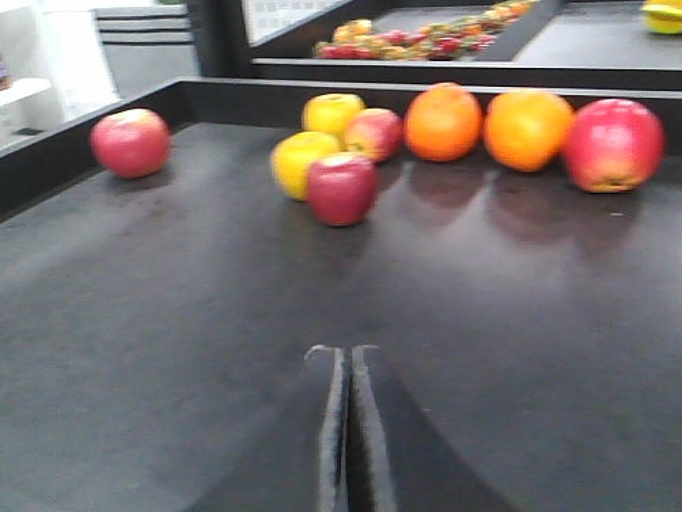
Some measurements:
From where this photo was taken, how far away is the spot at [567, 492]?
From where the picture was taken, the spot at [567, 492] is about 0.403 metres away.
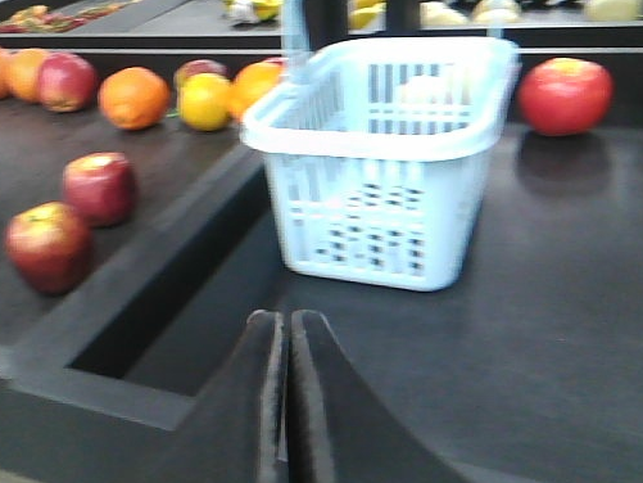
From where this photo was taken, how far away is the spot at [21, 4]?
From where the picture was taken, the spot at [21, 4] is about 1.770 metres away.
